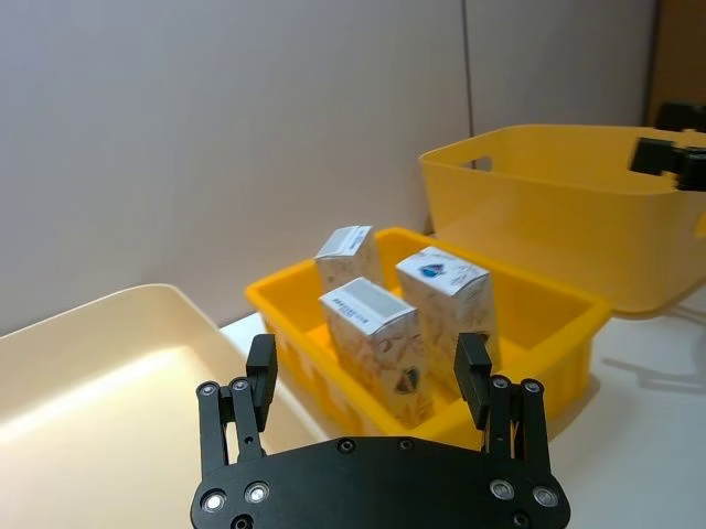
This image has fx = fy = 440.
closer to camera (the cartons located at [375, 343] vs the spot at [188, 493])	the cartons located at [375, 343]
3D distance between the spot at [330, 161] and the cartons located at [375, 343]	302 mm
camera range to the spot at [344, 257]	344 mm
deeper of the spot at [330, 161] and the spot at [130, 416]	the spot at [330, 161]
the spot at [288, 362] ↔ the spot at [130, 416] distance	144 mm
